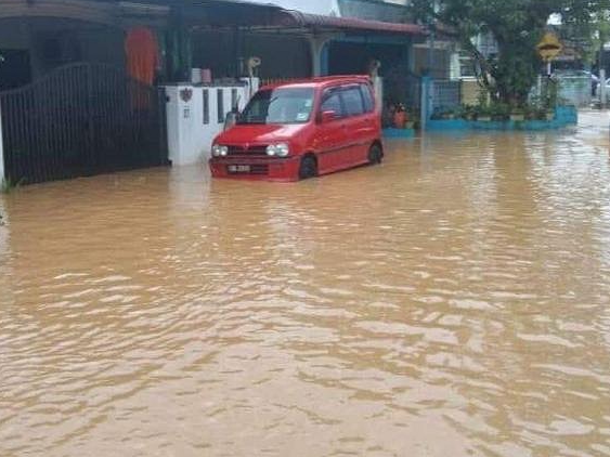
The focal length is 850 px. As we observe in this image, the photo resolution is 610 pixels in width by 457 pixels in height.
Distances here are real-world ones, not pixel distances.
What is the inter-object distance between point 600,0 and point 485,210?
16.6 meters

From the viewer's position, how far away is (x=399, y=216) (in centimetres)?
1095

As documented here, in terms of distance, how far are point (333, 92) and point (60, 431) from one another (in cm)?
1131

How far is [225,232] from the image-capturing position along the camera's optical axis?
9847 millimetres

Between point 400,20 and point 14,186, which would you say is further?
point 400,20

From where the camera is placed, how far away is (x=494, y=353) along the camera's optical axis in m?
5.59

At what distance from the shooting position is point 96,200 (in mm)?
12273

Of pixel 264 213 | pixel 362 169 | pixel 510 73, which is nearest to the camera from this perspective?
pixel 264 213

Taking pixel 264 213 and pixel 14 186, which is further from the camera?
pixel 14 186

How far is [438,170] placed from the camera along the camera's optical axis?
53.6ft

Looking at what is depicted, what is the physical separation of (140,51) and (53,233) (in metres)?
9.71

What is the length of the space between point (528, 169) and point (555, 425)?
41.3ft

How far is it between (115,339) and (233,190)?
7.51m

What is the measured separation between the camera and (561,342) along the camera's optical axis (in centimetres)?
583

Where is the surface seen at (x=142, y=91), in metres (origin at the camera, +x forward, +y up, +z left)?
(16.43, 2.68, 3.17)

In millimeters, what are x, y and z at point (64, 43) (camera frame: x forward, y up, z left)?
(19949, 4408, 5733)

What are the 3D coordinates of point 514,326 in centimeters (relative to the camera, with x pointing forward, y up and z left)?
(617, -70, -148)

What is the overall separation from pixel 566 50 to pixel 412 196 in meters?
21.2

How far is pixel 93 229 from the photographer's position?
10.0 meters

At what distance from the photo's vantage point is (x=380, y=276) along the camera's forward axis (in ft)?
25.2

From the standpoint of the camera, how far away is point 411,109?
27205mm

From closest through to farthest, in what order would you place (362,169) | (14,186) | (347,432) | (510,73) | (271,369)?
1. (347,432)
2. (271,369)
3. (14,186)
4. (362,169)
5. (510,73)

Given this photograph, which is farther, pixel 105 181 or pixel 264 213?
pixel 105 181
